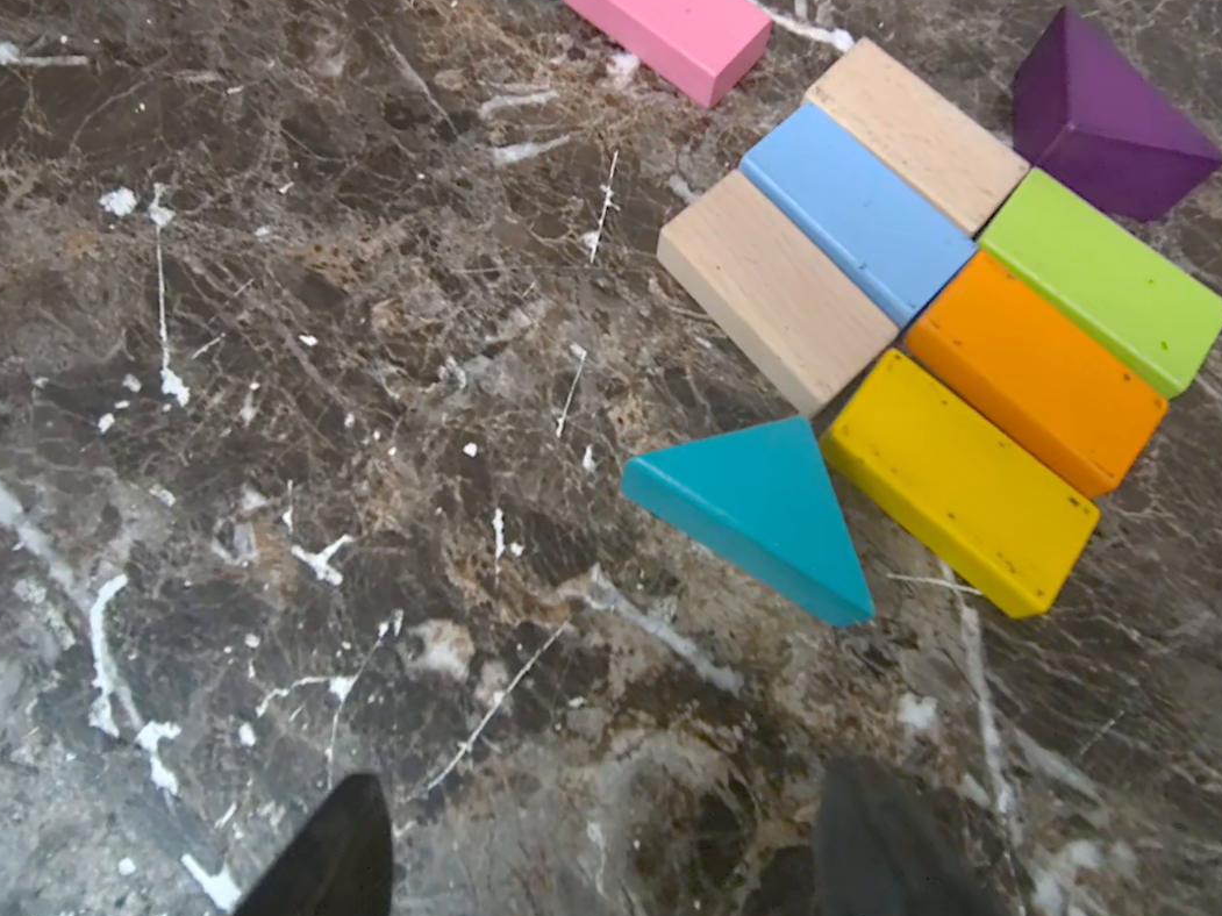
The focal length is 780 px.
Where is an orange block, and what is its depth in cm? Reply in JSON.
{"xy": [998, 343], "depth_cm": 19.7}
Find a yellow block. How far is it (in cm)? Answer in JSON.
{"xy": [912, 444], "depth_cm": 18.7}
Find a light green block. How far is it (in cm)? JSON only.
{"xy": [1137, 303], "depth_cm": 20.2}
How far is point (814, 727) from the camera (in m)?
0.177
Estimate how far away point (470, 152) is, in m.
0.227
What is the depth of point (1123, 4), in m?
0.261
